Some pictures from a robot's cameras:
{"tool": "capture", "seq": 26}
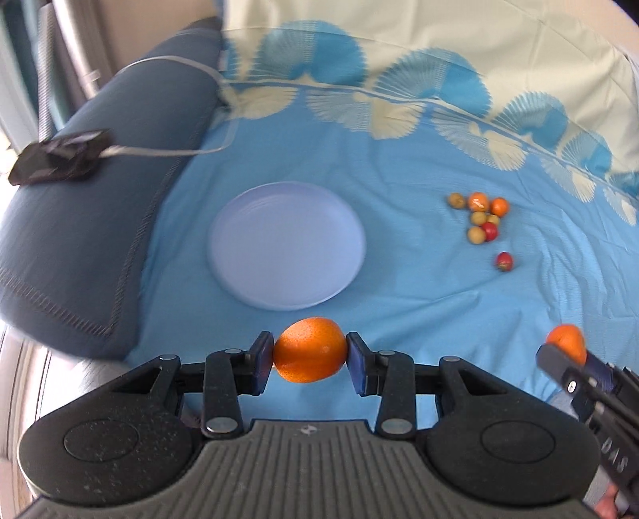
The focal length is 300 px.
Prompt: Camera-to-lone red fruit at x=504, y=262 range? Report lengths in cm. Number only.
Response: 37.6

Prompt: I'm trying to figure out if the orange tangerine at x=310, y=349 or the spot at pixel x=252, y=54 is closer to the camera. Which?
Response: orange tangerine at x=310, y=349

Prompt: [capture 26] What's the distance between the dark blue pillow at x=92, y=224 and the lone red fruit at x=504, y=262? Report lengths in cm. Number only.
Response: 53.6

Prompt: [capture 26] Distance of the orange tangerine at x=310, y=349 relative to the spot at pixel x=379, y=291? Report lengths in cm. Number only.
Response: 25.0

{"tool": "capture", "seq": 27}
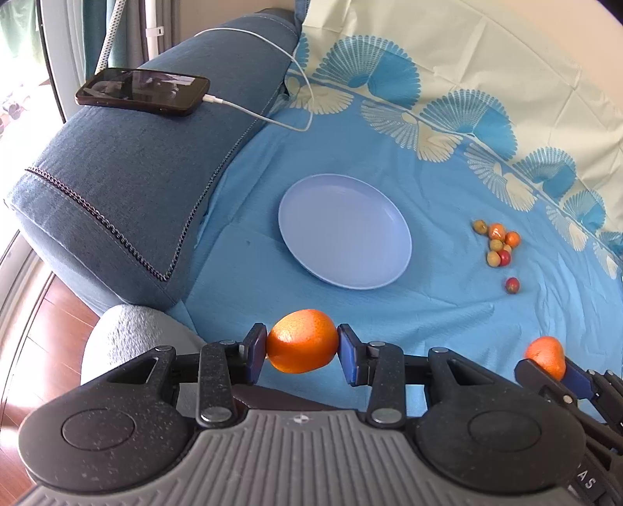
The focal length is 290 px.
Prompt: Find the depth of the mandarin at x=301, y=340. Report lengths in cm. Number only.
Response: 12.7

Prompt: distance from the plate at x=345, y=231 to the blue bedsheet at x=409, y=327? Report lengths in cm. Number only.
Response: 15.7

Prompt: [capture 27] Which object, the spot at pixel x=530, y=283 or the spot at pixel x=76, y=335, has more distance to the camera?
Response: spot at pixel x=76, y=335

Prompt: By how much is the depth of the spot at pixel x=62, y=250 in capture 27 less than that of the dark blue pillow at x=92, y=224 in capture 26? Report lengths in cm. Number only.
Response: 7.7

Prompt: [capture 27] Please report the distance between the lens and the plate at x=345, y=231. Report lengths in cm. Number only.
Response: 40.1

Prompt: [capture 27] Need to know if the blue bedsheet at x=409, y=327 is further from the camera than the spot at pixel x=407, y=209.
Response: no

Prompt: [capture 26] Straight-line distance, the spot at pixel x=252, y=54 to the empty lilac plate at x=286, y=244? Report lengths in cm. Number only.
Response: 43.3

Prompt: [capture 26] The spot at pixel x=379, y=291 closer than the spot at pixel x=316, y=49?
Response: yes

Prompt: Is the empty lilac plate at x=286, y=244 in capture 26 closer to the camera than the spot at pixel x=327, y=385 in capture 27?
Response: no

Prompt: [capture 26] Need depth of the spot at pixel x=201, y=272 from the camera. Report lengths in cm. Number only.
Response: 35.4

